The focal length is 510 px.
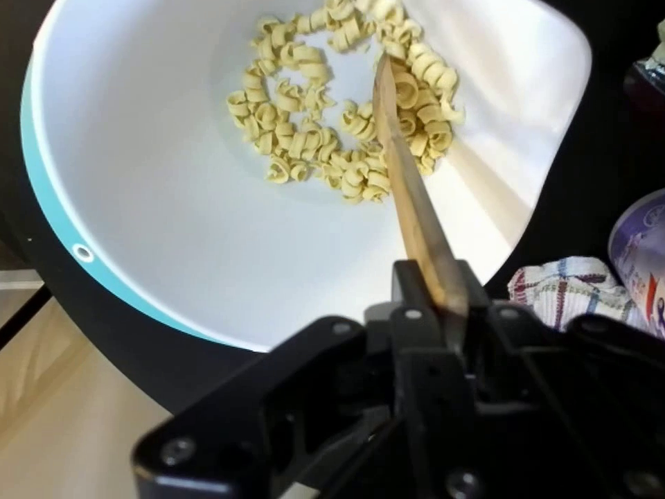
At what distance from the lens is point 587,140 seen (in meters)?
0.42

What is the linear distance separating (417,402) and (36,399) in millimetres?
1311

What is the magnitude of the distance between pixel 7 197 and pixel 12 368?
2.964 ft

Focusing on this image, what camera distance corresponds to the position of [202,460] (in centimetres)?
8.4

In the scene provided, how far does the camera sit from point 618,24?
36.9 cm

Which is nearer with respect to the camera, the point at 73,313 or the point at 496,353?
the point at 496,353

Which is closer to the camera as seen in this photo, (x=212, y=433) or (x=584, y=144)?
(x=212, y=433)

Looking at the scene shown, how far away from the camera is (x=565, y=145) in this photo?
421 millimetres

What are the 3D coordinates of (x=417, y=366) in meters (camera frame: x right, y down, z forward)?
(0.017, 0.023, 0.098)

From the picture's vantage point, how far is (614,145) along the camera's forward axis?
16.39 inches

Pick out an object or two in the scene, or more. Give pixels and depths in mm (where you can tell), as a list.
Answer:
- wooden spoon [414,187]
- checkered cloth [566,287]: 491 mm
- bowl [160,172]

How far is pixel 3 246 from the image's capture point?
5.326 ft

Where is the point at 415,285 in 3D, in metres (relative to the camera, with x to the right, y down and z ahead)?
(0.025, 0.011, 0.151)

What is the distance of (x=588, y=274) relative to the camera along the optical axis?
0.48 metres

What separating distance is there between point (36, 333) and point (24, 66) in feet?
3.59

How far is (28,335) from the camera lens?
1.34 metres

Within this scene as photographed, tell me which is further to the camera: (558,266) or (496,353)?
(558,266)

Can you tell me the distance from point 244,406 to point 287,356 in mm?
18
